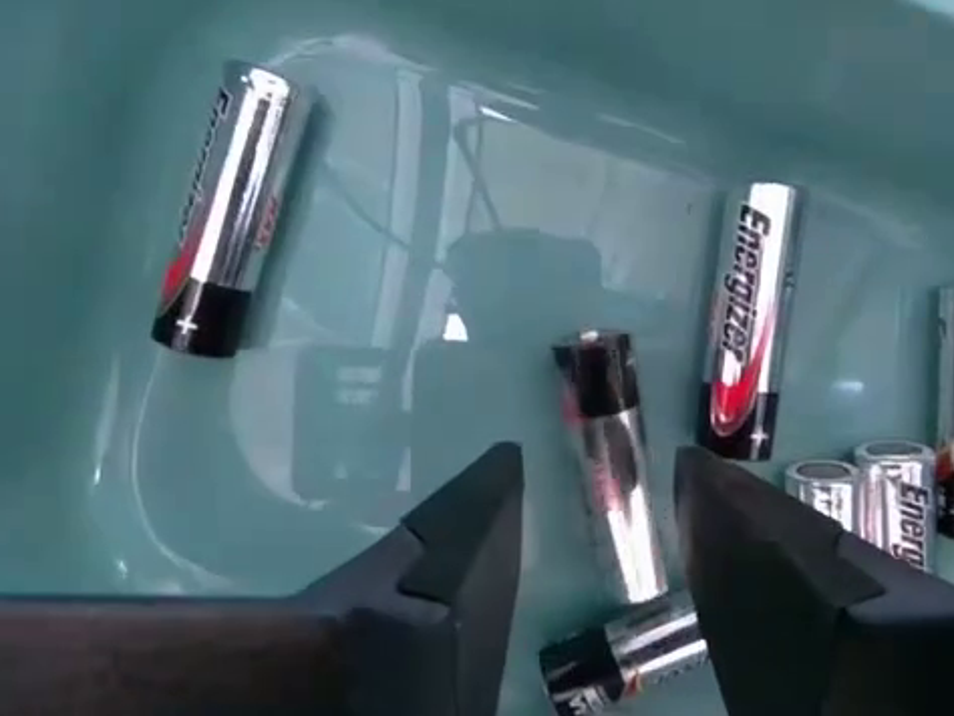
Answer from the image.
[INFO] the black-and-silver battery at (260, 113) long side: 5 centimetres
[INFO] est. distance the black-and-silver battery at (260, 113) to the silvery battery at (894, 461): 13 centimetres
